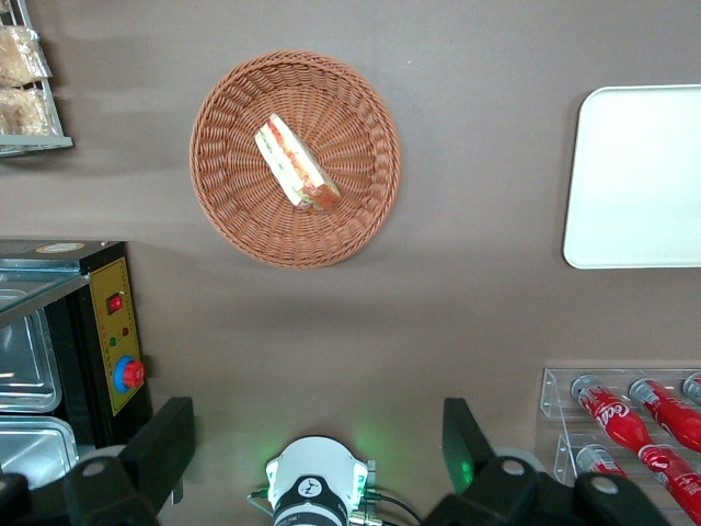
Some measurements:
The side of the gripper that the sandwich is on is the left.
To be level with the sandwich, the gripper must still advance 398 mm.
Viewed through the wrist-mounted camera, the sandwich is displaced vertically from the gripper's boresight by 119 mm up.
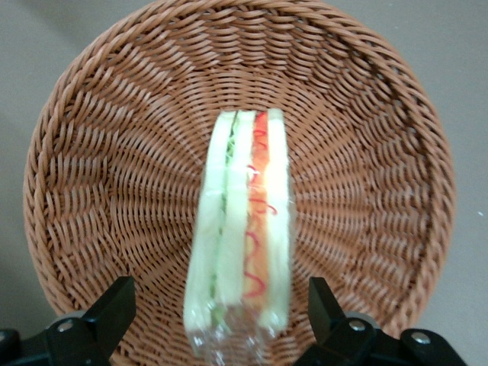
The side of the gripper that the sandwich is on is the right.
Viewed through the wrist-mounted camera, the sandwich is displaced vertically from the gripper's boresight by 32 mm up.
